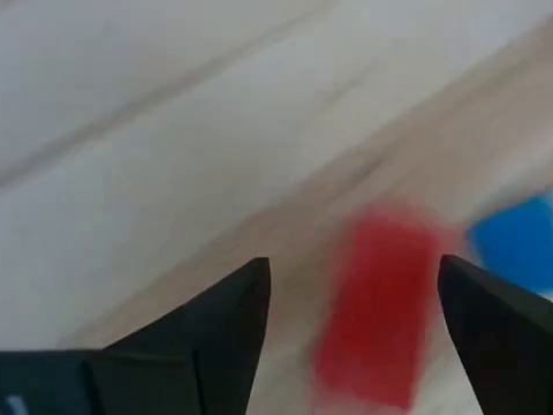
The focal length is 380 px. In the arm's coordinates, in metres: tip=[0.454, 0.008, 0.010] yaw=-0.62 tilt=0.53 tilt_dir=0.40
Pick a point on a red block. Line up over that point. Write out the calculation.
Red block: pixel (376, 306)
Going straight down, the gripper lands at: (338, 270)
Offset right in the picture: about 0.012 m
Offset up in the picture: about -0.012 m
Picture right, in the arm's axes = (cos(yaw), sin(yaw)) = (cos(-0.62), sin(-0.62)) = (0.814, -0.581)
Picture up, in the arm's axes = (-sin(yaw), cos(yaw)) = (0.581, 0.814)
Move = offset right * picture right + offset up * picture up = 0.012 * (0.814, -0.581) + (-0.012) * (0.581, 0.814) = (0.003, -0.017) m
New position = tip + move = (0.454, 0.008) + (0.003, -0.017) = (0.457, -0.009) m
Length of the move = sqrt(0.003^2 + (-0.017)^2) = 0.017 m
Lined up already (within 0.02 m)? 0.017 < 0.02, so yes
